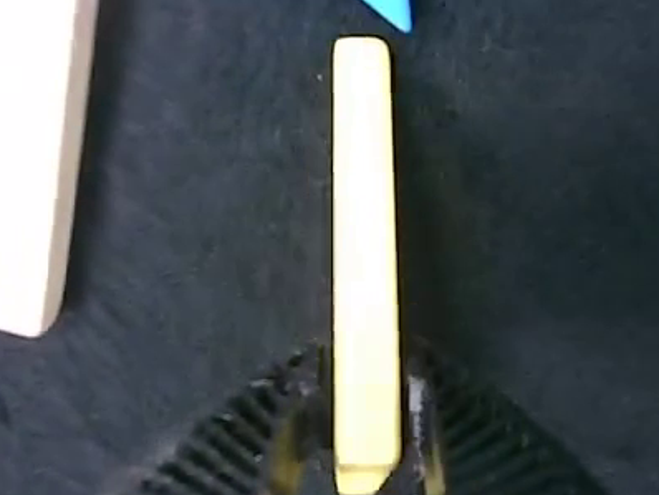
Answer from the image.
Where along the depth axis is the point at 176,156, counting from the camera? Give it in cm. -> Roughly 13.7 cm.
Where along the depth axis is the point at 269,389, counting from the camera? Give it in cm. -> Roughly 11.6 cm.
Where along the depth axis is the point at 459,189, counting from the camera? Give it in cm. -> Roughly 13.3 cm.
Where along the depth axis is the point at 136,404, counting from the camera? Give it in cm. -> Roughly 16.0 cm.
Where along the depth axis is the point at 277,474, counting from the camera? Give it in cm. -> Roughly 10.1 cm.
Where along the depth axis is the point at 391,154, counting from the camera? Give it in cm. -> Roughly 12.1 cm.
